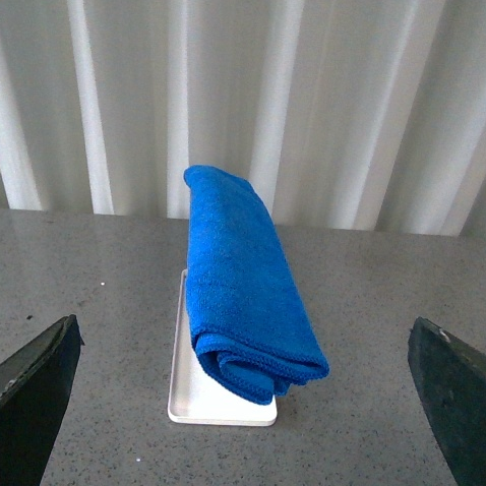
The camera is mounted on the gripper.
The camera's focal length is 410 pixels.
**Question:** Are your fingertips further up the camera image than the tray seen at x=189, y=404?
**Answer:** yes

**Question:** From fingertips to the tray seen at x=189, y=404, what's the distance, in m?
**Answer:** about 0.332 m

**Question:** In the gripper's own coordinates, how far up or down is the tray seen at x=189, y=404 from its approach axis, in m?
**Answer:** 0.268 m down

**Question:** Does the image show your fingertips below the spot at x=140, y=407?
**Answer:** no

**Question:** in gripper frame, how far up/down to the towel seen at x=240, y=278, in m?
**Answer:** 0.130 m down

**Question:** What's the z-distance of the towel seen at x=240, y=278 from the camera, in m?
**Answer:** about 0.354 m

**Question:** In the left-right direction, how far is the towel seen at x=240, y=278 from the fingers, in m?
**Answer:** 0.024 m right

